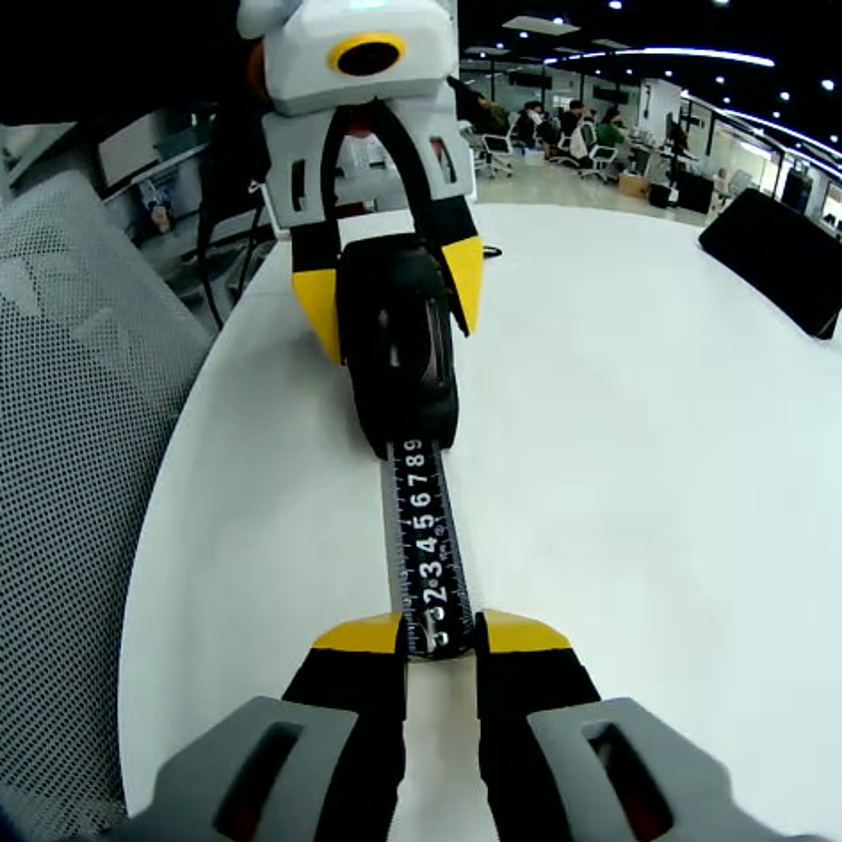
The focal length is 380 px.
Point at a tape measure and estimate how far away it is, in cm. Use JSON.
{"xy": [426, 547], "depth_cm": 13.3}
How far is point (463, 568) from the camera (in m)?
0.140
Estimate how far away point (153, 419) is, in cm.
20.5
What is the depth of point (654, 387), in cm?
20.1
